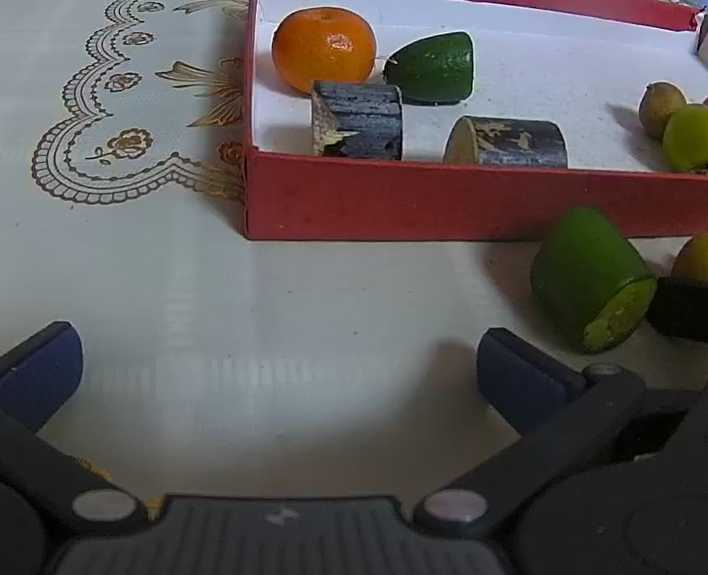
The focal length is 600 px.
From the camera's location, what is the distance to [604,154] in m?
0.247

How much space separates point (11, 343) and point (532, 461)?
0.446ft

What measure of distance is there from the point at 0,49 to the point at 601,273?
0.305 metres

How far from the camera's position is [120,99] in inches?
9.38

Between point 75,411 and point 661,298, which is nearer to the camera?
point 75,411

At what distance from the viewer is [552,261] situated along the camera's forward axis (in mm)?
167

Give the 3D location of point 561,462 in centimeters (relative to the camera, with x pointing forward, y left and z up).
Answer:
(7.5, -2.8, -2.4)

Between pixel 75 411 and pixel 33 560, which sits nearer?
pixel 33 560

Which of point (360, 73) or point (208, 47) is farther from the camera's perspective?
point (208, 47)

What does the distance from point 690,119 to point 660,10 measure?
16.0cm

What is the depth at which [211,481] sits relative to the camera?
0.427ft

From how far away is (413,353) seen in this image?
6.43 inches

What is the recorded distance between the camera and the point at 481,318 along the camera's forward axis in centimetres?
17.5

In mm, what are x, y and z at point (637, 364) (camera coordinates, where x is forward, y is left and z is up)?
(167, -86, -26)

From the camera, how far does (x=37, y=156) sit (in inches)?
8.02

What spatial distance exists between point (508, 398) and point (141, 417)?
0.086m

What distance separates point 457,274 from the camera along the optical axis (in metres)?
0.186

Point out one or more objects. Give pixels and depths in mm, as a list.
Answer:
- yellow-brown fruit (705, 254): 169 mm
